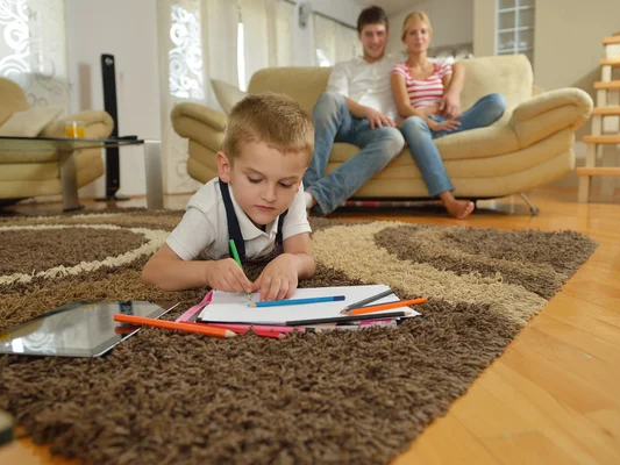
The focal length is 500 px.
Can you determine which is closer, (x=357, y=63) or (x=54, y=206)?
(x=357, y=63)

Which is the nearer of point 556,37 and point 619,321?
point 619,321

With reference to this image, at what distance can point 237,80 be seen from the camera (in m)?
4.44

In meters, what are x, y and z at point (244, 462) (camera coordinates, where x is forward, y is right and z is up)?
(0.39, -0.05, -0.18)

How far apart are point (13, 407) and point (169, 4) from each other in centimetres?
398

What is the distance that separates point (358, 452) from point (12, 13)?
3.62 m

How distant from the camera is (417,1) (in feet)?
20.6

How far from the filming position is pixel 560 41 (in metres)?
3.93

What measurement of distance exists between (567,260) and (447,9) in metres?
5.74

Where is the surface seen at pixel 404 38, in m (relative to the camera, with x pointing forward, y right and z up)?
(2.53, 0.48, 0.99)

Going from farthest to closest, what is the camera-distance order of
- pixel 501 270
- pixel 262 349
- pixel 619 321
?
pixel 501 270 > pixel 619 321 > pixel 262 349

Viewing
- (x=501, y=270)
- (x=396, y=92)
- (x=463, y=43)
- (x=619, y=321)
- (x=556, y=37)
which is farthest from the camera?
(x=463, y=43)

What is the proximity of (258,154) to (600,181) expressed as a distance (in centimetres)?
372

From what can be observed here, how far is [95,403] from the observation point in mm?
483

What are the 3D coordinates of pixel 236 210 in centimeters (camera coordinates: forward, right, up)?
(97, -14, 4)

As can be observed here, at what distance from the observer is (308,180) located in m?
2.23

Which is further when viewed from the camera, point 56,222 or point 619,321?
point 56,222

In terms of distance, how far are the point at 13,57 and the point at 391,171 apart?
2.52 meters

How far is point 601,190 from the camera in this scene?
140 inches

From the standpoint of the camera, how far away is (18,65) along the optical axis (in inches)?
125

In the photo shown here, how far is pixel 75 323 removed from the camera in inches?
27.7

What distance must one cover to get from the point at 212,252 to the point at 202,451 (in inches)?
27.9

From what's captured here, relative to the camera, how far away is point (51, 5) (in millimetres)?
3280
